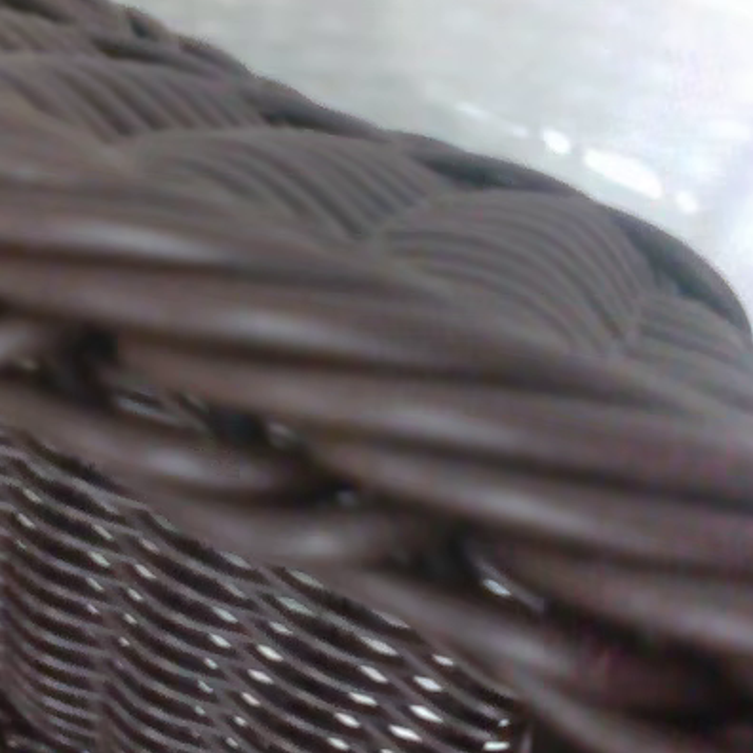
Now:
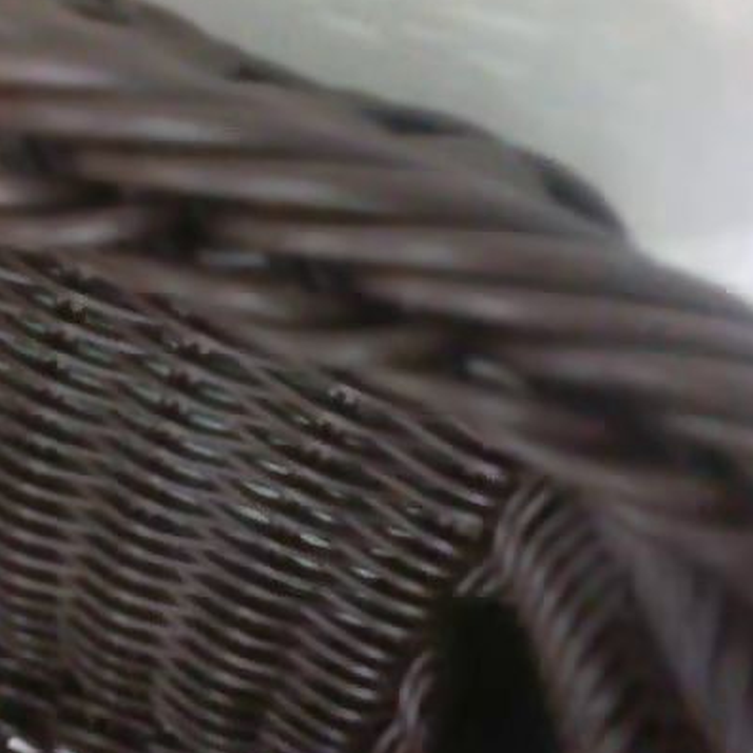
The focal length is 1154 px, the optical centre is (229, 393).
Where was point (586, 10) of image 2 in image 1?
[455, 13]
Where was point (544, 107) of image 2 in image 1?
[436, 98]
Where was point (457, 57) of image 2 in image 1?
[360, 70]
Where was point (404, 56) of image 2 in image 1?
[318, 75]
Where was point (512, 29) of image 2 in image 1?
[400, 39]
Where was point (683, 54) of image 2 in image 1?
[538, 35]
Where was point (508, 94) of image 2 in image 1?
[406, 92]
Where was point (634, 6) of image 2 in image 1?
[491, 3]
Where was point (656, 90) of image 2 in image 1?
[523, 69]
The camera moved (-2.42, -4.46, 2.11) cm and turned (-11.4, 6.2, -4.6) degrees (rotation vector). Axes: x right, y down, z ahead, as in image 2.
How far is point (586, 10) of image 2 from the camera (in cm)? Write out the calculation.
Same point in image 1: (455, 13)
Lens distortion: small
Without the rotation = (455, 13) rotated by (11.4, -6.2, 4.6) degrees = (383, -237)
Parallax in y = -237 - 10 = -247 px
Pixels from centre = -237 - 393 = -630 px
Depth = (focal length × move down - pixels from centre × move ahead) / parallax = (1154 × (-4.46) - (-630) × 2.11) / (-247) = (-5146.84 - (-1329.3)) / (-247) = -3817.54 / (-247) = 15.5 cm
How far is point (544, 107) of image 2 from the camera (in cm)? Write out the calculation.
Same point in image 1: (436, 98)
Lens distortion: small
Without the rotation = (436, 98) rotated by (11.4, -6.2, 4.6) degrees = (353, -142)
Parallax in y = -142 - 107 = -249 px
Pixels from centre = -142 - 393 = -535 px
Depth = (focal length × move down - pixels from centre × move ahead) / parallax = (1154 × (-4.46) - (-535) × 2.11) / (-249) = (-5146.84 - (-1128.85)) / (-249) = -4017.99 / (-249) = 16.1 cm
